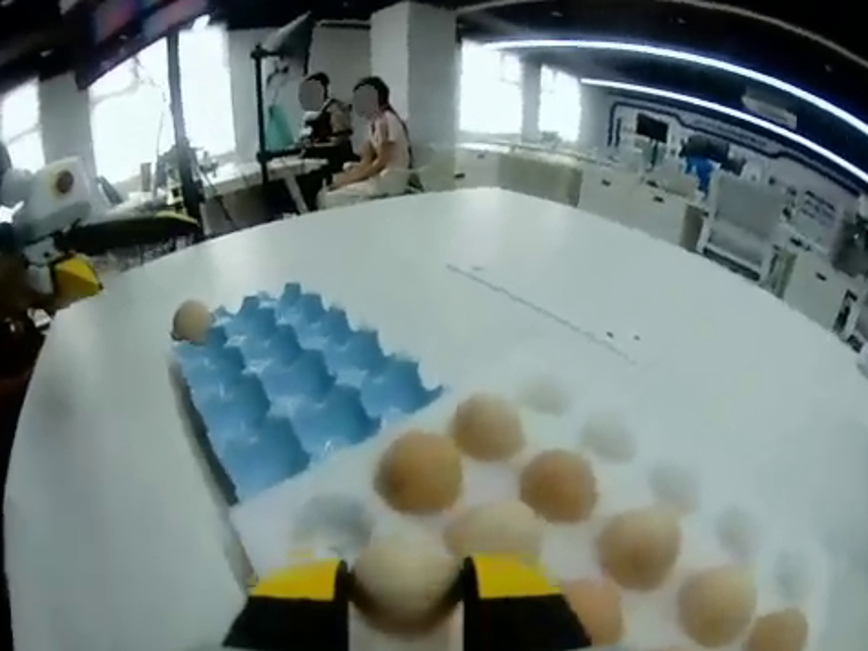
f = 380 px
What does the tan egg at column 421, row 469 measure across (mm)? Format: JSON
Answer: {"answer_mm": 40}
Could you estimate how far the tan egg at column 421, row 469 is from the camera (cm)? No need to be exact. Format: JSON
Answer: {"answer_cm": 17}
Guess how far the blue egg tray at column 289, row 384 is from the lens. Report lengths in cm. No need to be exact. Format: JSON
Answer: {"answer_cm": 26}
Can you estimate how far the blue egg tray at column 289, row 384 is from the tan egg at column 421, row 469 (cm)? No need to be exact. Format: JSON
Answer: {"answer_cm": 13}
